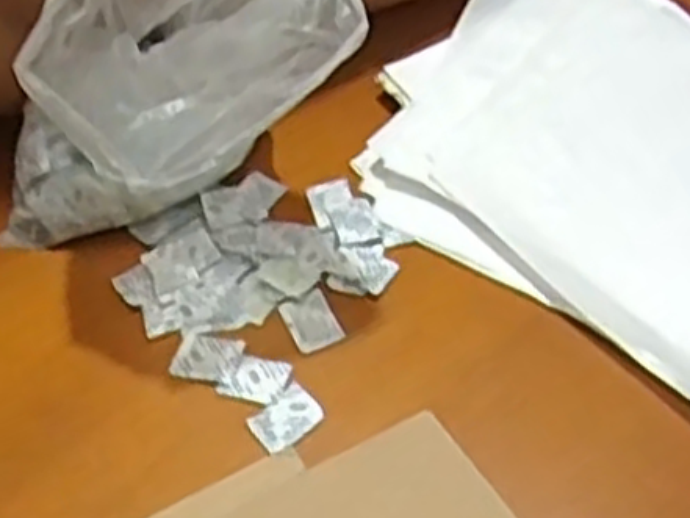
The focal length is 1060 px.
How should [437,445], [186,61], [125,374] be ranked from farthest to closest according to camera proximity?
[125,374] > [186,61] > [437,445]

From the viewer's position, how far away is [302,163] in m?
0.734

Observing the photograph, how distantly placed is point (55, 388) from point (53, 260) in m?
0.096

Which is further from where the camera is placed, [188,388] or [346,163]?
[346,163]

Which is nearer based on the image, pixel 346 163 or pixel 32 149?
pixel 32 149

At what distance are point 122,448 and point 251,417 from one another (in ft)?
0.247

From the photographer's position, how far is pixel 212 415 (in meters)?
0.616

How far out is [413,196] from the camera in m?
0.691

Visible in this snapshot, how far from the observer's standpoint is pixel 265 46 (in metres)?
0.538

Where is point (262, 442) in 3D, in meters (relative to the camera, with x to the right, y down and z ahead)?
(-0.047, 0.104, 0.603)

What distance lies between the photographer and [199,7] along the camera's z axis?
616 mm

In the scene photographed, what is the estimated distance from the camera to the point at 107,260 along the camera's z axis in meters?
0.684

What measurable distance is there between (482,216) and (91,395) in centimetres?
26.4

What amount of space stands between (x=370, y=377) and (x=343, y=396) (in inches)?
0.81

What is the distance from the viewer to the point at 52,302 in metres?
0.664

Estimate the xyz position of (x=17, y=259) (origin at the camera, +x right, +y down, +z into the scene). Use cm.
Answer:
(-21.3, 0.0, 68.6)

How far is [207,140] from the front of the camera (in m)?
0.517

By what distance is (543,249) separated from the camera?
64.8 cm

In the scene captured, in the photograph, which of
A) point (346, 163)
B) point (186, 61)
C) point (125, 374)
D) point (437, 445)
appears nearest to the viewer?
point (437, 445)

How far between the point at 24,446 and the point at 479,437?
26.1 centimetres

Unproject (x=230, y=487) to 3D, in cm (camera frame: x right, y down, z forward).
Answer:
(-5.6, 11.2, 52.2)

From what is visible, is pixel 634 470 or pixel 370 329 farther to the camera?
pixel 370 329

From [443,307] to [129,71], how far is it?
23.5 cm
